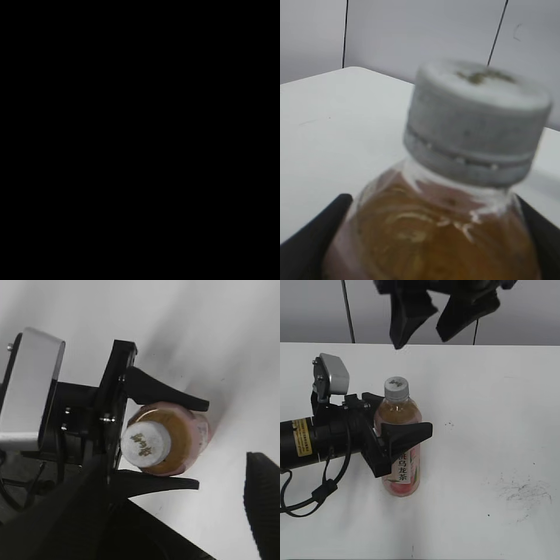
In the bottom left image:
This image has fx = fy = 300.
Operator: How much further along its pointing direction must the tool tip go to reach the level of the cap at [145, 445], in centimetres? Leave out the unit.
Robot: 5.6
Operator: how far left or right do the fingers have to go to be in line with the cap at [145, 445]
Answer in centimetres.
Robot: 1.8 to the left
